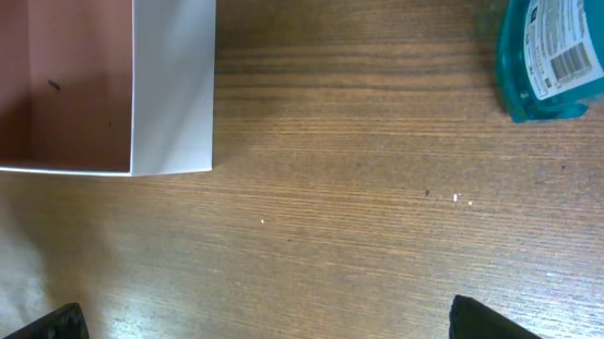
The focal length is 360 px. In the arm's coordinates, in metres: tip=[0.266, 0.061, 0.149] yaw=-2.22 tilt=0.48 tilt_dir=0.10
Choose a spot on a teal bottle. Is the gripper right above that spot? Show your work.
Teal bottle: pixel (547, 58)
Spot straight below the gripper: (332, 225)
Offset right in the picture ≈ 0.095 m
Offset up in the picture ≈ 0.087 m
Picture right, in the arm's axes = (cos(yaw), sin(yaw)) = (cos(-2.22), sin(-2.22)) = (-0.605, -0.797)
Picture up, in the arm's axes = (-sin(yaw), cos(yaw)) = (0.797, -0.605)
Move = offset right × picture right + offset up × picture up = 0.095 × (-0.605, -0.797) + 0.087 × (0.797, -0.605) = (0.012, -0.128) m
Target = tip + move = (0.266, 0.061) + (0.012, -0.128) = (0.278, -0.067) m
Distance to move = √(0.012² + (-0.128)²) = 0.129 m
Lined up (within 0.02 m)? 0.129 ≥ 0.02, so no
